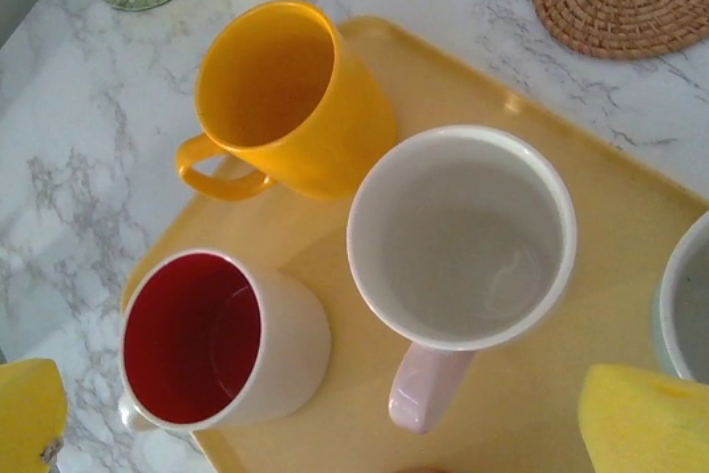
To increase the gap between the white pink-handled mug @ (461, 237) and the pale cup @ (708, 302) by moving only the white pink-handled mug @ (461, 237), do I sweep it right or left in the image?
Answer:
left
To push the pale cup @ (708, 302) away from the white pink-handled mug @ (461, 237), which side of the pale cup @ (708, 302) does my hand go on, left or right, from the camera's view?
Answer:
left
